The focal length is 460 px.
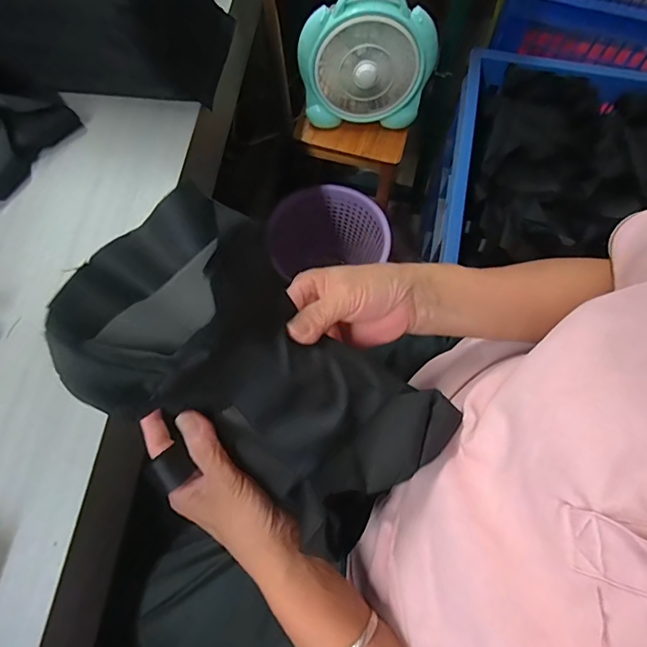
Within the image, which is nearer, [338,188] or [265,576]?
[265,576]

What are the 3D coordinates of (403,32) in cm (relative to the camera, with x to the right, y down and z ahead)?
(13.3, -48.3, 76.5)

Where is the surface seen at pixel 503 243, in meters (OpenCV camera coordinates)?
(0.302, -0.135, 0.786)

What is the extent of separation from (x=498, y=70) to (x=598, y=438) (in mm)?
908

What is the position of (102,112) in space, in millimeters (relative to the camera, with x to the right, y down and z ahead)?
(-269, -257, 553)

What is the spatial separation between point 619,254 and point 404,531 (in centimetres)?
26.3

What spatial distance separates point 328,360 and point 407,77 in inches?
28.47

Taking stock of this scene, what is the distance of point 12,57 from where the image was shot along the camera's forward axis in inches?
20.48

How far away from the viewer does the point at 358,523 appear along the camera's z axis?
11.43 inches

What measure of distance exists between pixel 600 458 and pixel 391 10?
76.4 centimetres

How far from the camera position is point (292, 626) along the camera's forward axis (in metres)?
0.329

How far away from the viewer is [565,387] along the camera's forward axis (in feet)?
0.874

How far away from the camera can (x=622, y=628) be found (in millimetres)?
198

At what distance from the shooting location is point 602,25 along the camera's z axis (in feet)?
3.281

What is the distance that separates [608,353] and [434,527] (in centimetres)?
14.9

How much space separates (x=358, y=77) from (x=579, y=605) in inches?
32.30

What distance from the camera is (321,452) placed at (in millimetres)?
329

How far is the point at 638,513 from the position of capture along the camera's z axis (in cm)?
20.1

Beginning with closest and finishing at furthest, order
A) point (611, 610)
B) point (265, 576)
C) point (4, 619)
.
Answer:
point (611, 610) < point (265, 576) < point (4, 619)

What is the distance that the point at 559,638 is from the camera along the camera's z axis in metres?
0.215

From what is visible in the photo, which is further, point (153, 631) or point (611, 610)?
point (153, 631)

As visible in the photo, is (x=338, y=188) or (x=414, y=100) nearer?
(x=414, y=100)

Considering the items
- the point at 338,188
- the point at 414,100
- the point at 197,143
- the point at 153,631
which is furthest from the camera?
the point at 338,188
